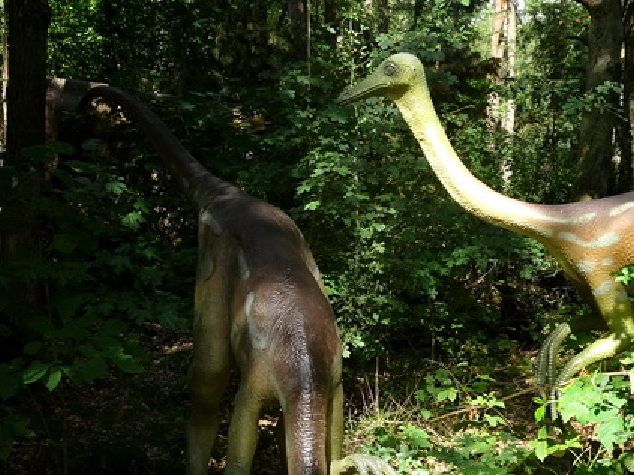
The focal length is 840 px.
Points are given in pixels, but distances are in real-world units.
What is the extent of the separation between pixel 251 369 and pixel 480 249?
299 cm

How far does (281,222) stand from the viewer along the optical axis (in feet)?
15.6

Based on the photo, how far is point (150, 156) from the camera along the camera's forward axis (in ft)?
21.3

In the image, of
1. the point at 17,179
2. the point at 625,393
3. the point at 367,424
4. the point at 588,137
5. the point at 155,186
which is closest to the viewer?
the point at 625,393

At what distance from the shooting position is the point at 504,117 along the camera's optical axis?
18415 mm

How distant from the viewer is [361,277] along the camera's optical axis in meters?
6.59

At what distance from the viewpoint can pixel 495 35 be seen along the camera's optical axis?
20.9 m

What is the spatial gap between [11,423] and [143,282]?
1.88 meters

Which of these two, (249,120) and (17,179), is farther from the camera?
(249,120)

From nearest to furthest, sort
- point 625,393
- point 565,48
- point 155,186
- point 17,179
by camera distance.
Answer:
point 625,393, point 17,179, point 155,186, point 565,48

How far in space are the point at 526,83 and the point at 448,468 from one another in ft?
33.3

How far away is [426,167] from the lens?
6.79 metres

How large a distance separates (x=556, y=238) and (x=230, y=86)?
14.4 ft

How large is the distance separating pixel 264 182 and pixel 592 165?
3.67 metres

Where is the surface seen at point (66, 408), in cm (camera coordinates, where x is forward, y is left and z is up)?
(500, 148, -102)

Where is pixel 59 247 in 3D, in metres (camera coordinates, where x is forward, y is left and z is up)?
(4.24, 1.28, -0.06)

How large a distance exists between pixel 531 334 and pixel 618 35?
10.1 ft

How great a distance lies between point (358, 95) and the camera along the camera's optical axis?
199 inches

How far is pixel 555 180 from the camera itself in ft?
39.4

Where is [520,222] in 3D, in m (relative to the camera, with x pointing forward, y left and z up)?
(4.93, -1.20, 0.08)

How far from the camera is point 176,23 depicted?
30.8 feet

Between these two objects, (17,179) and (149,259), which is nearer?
(17,179)

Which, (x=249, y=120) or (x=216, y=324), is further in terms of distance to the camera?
(x=249, y=120)
